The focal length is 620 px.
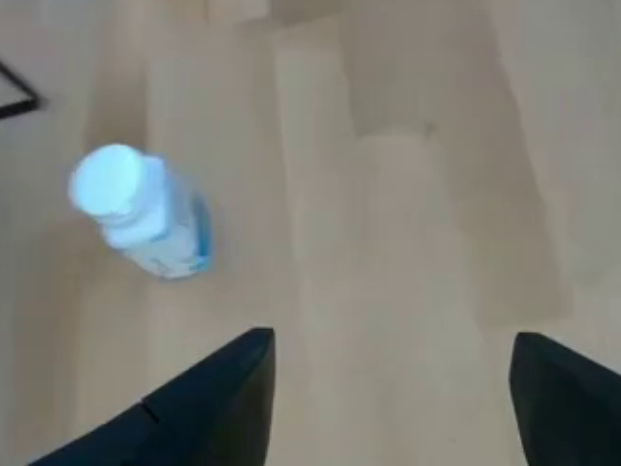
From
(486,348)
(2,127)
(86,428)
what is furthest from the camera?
(2,127)

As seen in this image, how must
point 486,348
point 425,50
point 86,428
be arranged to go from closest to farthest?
point 486,348 → point 86,428 → point 425,50

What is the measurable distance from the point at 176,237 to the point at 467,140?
174 mm

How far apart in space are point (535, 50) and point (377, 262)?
0.162 m

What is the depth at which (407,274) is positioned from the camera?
337 millimetres

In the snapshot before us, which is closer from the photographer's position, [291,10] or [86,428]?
[86,428]

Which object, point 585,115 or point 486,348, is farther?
point 585,115

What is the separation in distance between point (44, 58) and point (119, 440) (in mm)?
480

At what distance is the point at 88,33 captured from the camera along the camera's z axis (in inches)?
18.95

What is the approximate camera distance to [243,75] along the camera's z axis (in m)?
0.423

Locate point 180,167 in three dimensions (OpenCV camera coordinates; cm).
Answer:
(-8.4, -4.3, 40.9)

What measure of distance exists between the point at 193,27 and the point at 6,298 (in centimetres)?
22.6

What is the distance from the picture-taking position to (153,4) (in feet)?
1.553

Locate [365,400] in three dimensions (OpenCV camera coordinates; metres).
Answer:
(0.029, 0.087, 0.318)

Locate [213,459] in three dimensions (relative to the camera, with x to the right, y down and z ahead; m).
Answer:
(-0.011, 0.026, 0.072)

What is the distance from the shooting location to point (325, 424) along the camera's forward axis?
12.56 inches

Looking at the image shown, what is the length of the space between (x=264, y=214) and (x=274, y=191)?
16 millimetres

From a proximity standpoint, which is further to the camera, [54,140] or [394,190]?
[54,140]

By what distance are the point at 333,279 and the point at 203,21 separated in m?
0.224

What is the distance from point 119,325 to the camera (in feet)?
1.234

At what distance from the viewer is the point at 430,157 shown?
36.1 cm

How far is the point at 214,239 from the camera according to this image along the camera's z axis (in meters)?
0.380

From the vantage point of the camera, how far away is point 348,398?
1.054 ft
